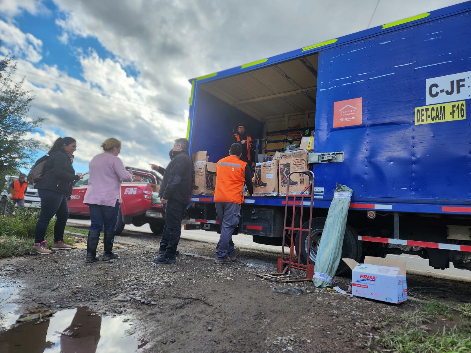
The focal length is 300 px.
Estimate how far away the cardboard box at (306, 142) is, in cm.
452.3
